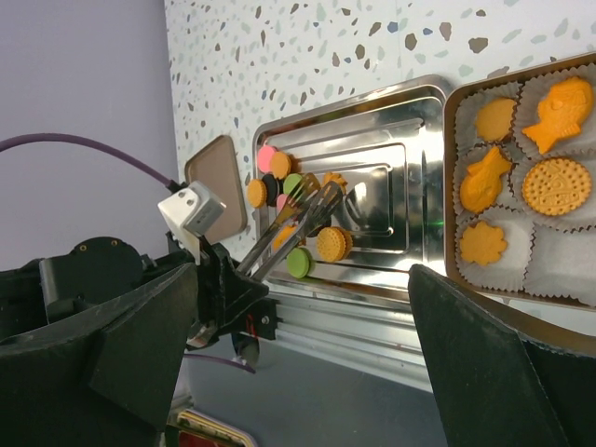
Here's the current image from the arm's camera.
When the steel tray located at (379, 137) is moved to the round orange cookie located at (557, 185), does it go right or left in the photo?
right
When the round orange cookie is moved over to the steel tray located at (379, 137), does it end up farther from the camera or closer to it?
farther
